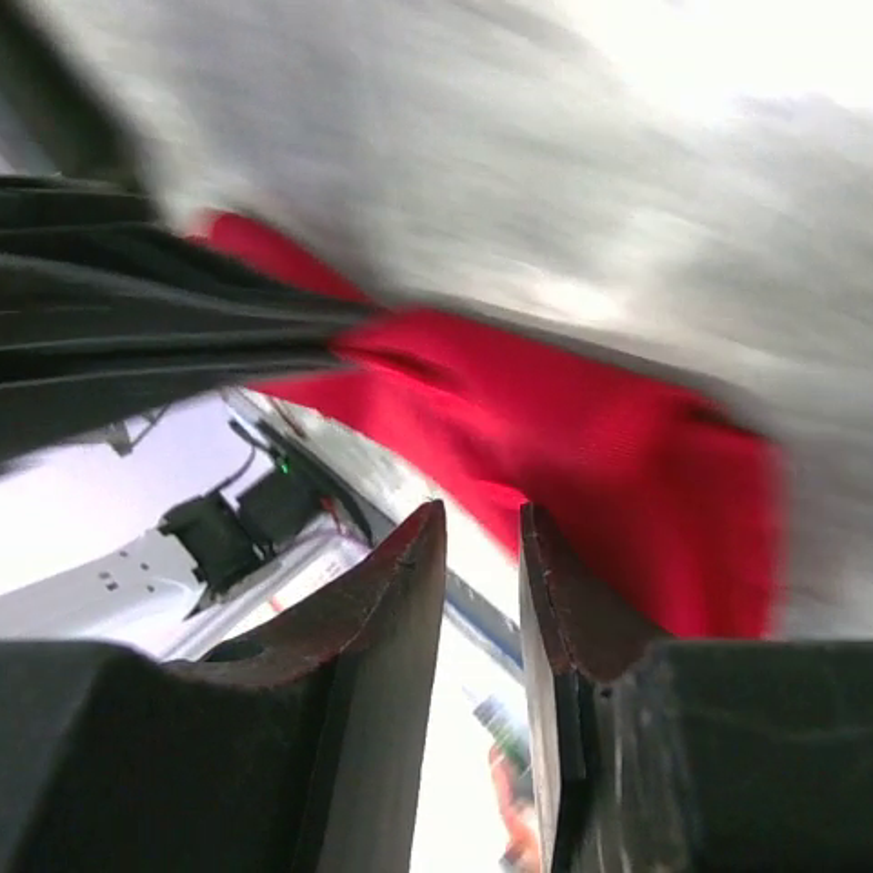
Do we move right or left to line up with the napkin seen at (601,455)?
Right
